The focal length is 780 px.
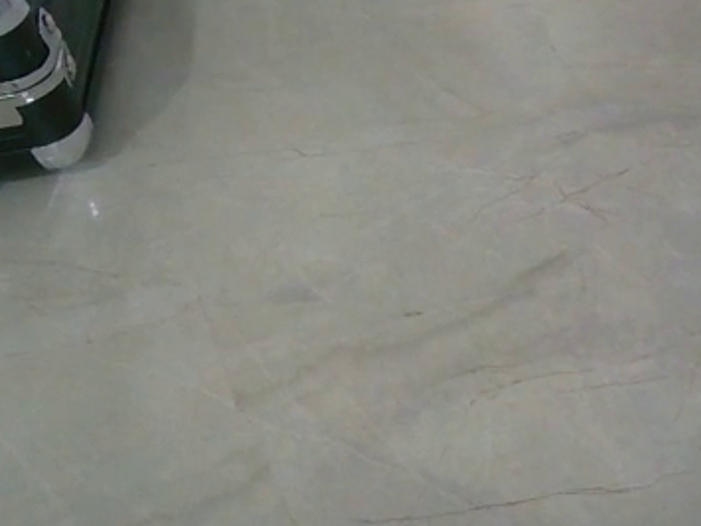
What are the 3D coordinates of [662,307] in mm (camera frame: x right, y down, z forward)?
(79, 11, 189)

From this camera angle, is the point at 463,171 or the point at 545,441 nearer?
the point at 545,441

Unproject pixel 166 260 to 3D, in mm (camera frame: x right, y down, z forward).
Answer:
(-52, 0, 234)

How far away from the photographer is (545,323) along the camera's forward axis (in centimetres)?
19.3

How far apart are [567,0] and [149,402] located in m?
0.209

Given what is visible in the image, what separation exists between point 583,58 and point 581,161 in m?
0.053

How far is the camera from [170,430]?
193mm

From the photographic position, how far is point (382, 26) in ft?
0.983

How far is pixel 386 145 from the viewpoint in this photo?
252 millimetres

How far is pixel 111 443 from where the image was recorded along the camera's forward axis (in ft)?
0.636

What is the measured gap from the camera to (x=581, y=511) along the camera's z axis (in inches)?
6.22

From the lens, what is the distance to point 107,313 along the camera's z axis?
22.4cm

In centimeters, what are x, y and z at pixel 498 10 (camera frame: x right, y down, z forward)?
(5.6, -9.5, 29.4)

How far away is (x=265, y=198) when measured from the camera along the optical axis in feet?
0.802

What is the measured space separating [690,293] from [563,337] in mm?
36

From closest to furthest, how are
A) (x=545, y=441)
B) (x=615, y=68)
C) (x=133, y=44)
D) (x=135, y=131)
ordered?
(x=545, y=441), (x=615, y=68), (x=135, y=131), (x=133, y=44)

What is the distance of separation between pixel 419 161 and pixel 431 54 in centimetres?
5.8

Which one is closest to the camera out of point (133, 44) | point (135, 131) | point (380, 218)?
point (380, 218)

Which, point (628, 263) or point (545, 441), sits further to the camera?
point (628, 263)

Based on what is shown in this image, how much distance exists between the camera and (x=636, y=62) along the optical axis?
260mm

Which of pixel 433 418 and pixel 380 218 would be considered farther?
pixel 380 218

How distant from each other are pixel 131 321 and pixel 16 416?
37 mm

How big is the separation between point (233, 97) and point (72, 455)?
0.140 meters
